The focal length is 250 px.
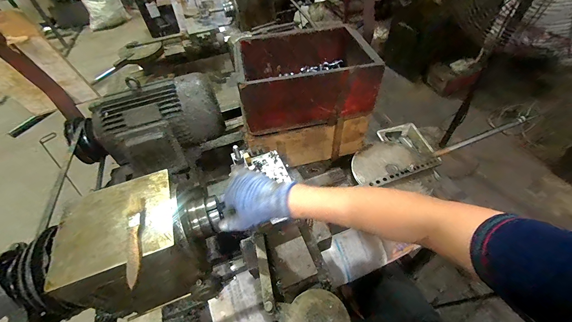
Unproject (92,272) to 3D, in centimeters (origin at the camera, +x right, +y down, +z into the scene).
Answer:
(-26.8, 15.5, 35.1)

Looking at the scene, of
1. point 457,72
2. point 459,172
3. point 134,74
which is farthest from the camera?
point 457,72

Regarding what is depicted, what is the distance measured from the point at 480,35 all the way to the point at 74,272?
269.3 centimetres

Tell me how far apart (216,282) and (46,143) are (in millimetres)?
1300

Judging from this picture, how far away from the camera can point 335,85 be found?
2.010ft

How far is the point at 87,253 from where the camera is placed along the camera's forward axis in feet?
1.207

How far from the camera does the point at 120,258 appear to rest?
1.196 ft

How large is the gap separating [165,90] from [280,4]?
840mm

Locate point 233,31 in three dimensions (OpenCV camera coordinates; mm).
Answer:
(-266, -662, 1293)

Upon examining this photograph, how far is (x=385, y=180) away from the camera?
581 millimetres

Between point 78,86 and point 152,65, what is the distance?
50.5cm

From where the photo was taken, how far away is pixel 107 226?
39.2 centimetres

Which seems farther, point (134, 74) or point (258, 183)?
point (134, 74)

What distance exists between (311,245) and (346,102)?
0.374 meters

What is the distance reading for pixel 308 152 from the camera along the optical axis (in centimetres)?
76.6

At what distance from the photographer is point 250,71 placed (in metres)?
0.767

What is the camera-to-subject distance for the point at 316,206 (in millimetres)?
359

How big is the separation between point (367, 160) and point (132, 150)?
0.570m

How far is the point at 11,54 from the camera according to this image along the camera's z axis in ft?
2.056

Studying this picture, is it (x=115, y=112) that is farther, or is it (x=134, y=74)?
(x=134, y=74)

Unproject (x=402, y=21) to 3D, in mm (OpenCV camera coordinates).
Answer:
(1032, -1230, 2235)

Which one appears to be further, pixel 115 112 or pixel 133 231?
pixel 115 112

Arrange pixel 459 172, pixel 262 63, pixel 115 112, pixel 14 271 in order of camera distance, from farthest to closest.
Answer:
pixel 459 172 > pixel 262 63 > pixel 115 112 > pixel 14 271
